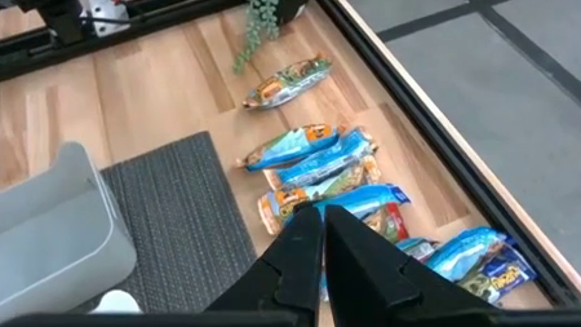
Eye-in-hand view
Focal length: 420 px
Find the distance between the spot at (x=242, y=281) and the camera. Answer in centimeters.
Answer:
6.7 centimeters
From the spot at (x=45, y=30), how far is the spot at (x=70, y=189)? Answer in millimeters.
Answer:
314 millimeters
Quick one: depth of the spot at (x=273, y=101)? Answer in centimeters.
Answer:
52.4 centimeters
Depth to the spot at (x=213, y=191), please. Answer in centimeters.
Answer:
47.3 centimeters
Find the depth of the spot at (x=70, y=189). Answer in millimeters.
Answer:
457 millimeters
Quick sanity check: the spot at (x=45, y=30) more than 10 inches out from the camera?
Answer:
yes
